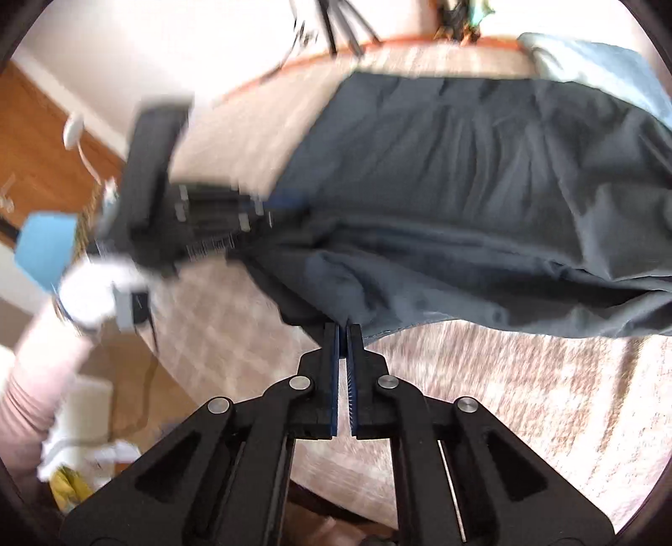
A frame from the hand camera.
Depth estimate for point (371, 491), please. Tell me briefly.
I'd estimate 14.9 cm.
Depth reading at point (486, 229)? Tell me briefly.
About 15.6 cm from the camera.
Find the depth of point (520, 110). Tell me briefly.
16.8 cm, roughly.
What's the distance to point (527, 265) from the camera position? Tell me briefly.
The camera is 13.9 cm from point (527, 265).
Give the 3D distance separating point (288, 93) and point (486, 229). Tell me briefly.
My estimate is 38.1 cm.
